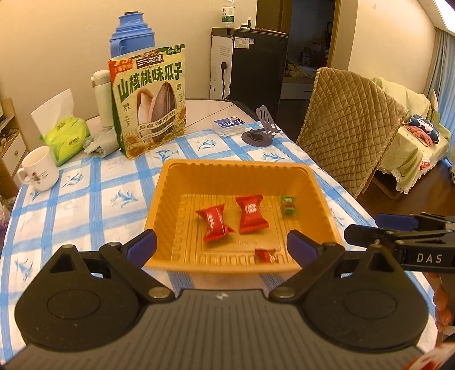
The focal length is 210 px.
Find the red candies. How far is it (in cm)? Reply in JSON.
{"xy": [252, 213], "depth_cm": 34.1}
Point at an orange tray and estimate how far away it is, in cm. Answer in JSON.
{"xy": [167, 182], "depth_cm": 34.2}
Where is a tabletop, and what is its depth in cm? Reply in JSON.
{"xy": [85, 182], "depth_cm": 41.2}
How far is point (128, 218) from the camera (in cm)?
35.0
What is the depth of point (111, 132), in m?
0.52
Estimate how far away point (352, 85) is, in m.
0.66
